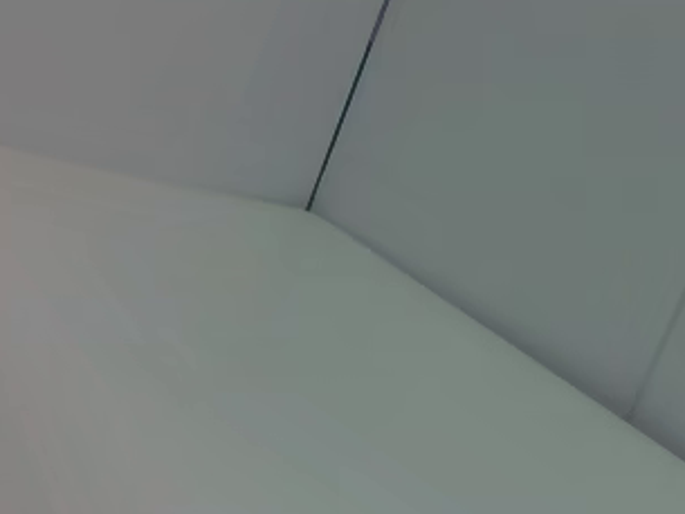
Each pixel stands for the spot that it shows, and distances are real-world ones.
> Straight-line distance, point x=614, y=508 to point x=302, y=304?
About 11.3 in.
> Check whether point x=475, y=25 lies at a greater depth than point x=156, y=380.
yes
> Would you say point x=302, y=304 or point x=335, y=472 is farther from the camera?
That's point x=302, y=304.
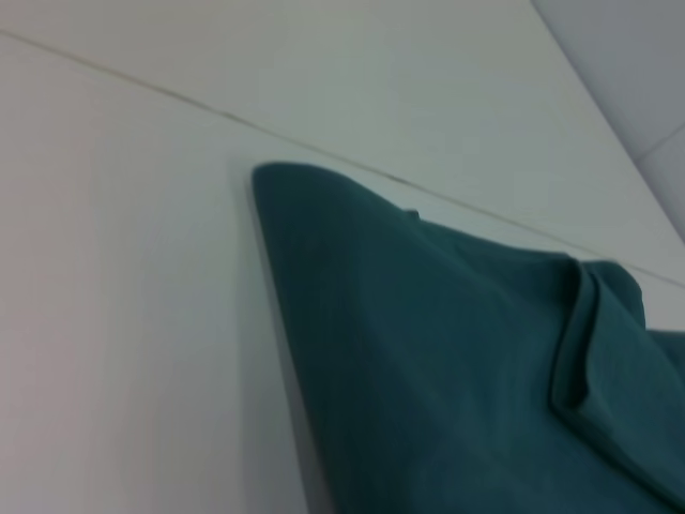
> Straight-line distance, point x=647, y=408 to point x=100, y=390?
About 12.3 in.
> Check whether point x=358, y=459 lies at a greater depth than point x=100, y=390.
yes
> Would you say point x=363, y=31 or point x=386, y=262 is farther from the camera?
That's point x=363, y=31.
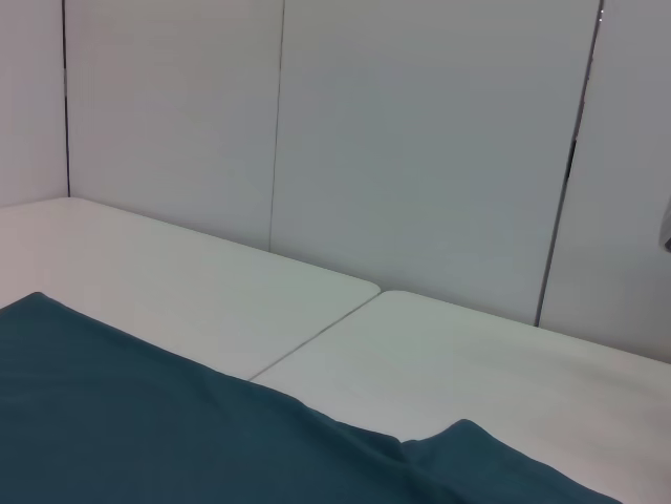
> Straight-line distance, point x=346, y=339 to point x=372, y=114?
About 12.1 in.
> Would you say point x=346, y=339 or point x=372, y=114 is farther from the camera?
That's point x=372, y=114.
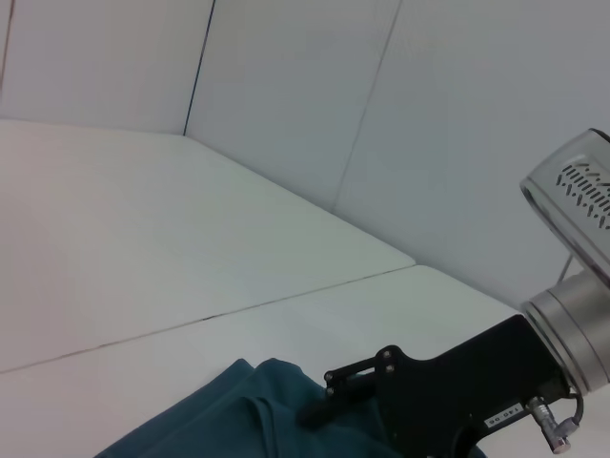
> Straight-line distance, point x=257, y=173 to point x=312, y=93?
About 7.6 in.
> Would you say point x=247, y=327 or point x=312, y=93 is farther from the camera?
That's point x=312, y=93.
